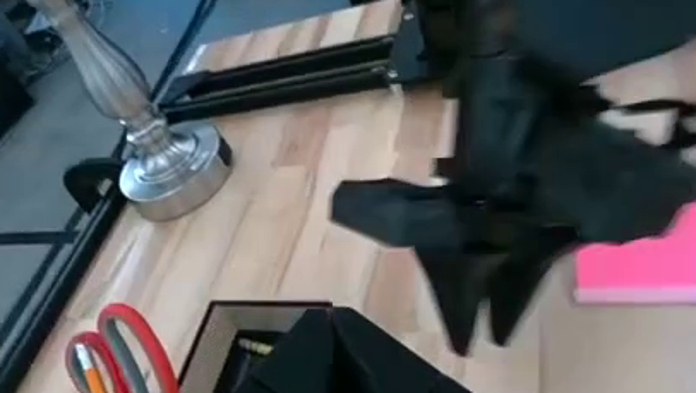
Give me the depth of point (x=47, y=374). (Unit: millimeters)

474 millimeters

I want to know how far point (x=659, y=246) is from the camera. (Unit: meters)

0.377 meters

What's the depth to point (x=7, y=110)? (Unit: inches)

120.0 inches

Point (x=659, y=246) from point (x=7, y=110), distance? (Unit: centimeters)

348.6 centimeters

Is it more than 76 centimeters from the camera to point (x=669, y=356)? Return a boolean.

False

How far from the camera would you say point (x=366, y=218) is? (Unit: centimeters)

24.8 centimeters

